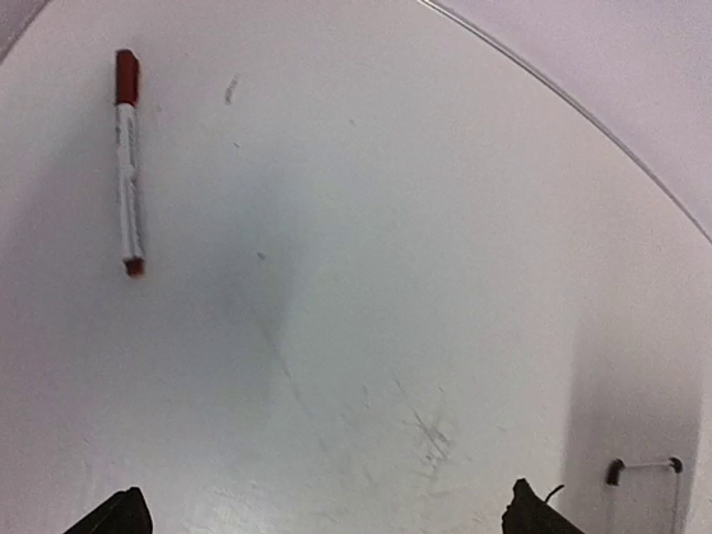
### Work out how much the end effector should move sideways and vertically to point at the marker @ <128, 69>. Report lengths in mm.
Left: 121 millimetres and up: 118 millimetres.

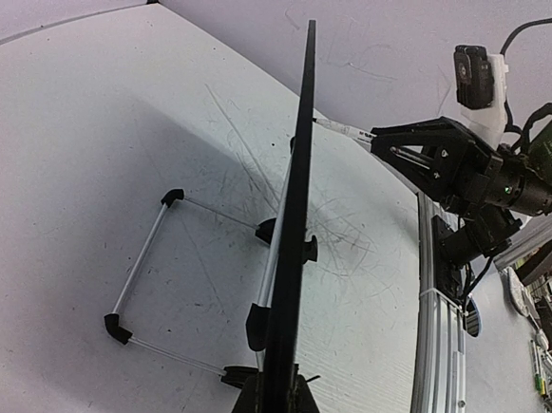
### Work out how much the end effector should move sideways and vertically to point at the white marker @ <350, 132>. Report lengths in mm.
Right: 61 millimetres and up: 42 millimetres.

